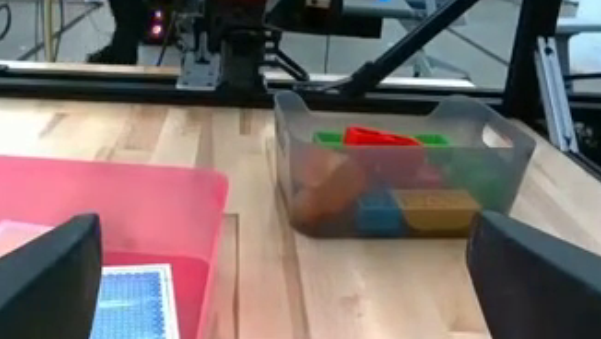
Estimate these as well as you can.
the surface at column 428, row 111 farther than the surface at column 316, row 131 by (cm): 21
the surface at column 445, row 185 distance to camera (cm): 47
distance the surface at column 445, row 185 to the surface at column 459, row 210 (cm): 3
the surface at column 471, row 168 ↔ the surface at column 428, row 111 distance (cm): 31
foreground pick, the surface at column 35, row 146 vs the surface at column 471, row 168: surface at column 471, row 168
depth to the surface at column 509, row 304 (cm): 10
